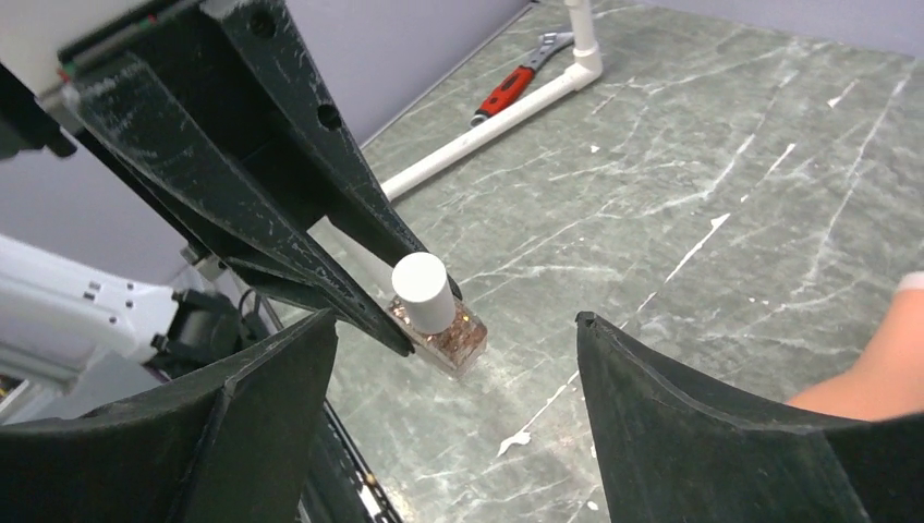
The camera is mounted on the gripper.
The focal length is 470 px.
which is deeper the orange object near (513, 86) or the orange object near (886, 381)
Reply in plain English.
The orange object near (513, 86) is the more distant one.
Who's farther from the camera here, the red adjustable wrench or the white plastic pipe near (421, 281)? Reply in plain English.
The red adjustable wrench is the farther one.
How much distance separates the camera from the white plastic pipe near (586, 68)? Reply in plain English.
Maybe 0.634 m.
